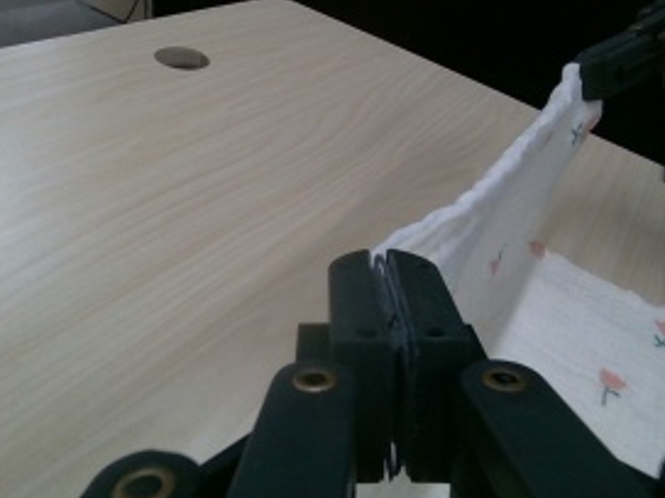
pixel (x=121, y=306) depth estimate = 263 mm
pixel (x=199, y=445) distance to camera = 218 mm
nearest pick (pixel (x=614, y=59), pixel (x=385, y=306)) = pixel (x=385, y=306)
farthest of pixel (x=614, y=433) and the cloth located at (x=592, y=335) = the cloth located at (x=592, y=335)
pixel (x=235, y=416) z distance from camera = 232 mm
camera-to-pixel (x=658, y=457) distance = 262 mm
